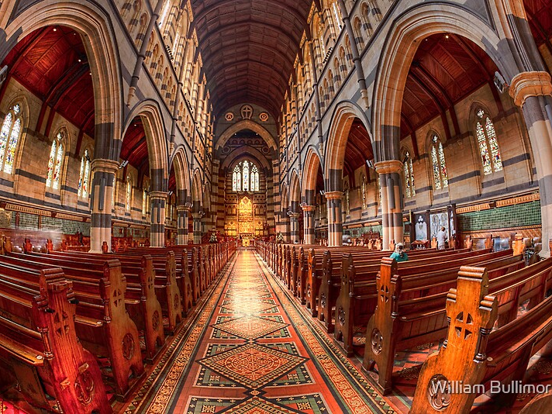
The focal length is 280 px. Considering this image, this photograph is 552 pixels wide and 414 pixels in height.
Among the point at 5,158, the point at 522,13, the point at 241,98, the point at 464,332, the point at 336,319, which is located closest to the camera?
the point at 464,332

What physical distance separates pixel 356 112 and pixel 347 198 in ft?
36.5

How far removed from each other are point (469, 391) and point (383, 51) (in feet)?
33.7

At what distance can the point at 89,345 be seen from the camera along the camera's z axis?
8.05ft

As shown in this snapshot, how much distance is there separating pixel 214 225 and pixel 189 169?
1281cm

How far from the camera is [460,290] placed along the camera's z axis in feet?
4.67

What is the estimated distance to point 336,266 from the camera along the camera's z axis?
194 inches

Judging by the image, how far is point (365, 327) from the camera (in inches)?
152

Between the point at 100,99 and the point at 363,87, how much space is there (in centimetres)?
922

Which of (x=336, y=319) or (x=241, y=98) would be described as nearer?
(x=336, y=319)

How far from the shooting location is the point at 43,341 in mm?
1406

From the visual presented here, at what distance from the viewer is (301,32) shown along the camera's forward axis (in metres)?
19.7

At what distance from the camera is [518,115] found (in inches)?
368

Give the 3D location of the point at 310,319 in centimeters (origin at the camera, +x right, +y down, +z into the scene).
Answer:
(57, 187, 459)

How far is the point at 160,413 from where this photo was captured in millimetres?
2134

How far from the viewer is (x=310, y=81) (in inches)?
730

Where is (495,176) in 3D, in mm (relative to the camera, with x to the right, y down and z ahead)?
(7984, -1111, 10300)

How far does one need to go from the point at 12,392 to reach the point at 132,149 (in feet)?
58.7

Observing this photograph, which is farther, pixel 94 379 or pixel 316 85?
pixel 316 85

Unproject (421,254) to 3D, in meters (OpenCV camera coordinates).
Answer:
(3.05, 1.00, 5.90)

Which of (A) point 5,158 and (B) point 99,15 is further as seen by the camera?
(A) point 5,158

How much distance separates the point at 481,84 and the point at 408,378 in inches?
471

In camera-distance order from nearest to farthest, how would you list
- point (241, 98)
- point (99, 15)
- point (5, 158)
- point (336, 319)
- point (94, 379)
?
point (94, 379) < point (336, 319) < point (99, 15) < point (5, 158) < point (241, 98)
